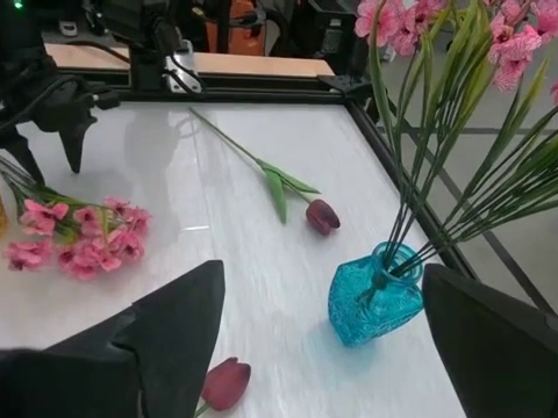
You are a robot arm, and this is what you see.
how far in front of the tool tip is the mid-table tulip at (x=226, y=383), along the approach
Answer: Estimated 15.2cm.
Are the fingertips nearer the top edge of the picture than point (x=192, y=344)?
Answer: Yes.
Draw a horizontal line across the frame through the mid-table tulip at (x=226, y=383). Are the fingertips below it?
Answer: No.
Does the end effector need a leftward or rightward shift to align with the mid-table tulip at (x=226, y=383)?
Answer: The mid-table tulip at (x=226, y=383)? left.
